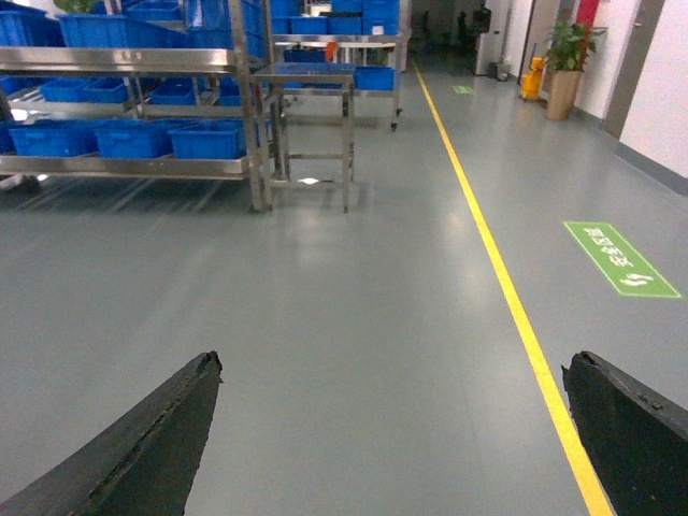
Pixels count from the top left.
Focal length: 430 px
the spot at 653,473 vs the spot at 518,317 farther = spot at 518,317
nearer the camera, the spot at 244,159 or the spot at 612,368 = spot at 612,368
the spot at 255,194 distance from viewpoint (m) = 2.6
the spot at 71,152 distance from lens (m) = 2.4
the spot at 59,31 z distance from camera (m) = 2.2
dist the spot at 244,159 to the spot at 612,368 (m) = 2.5
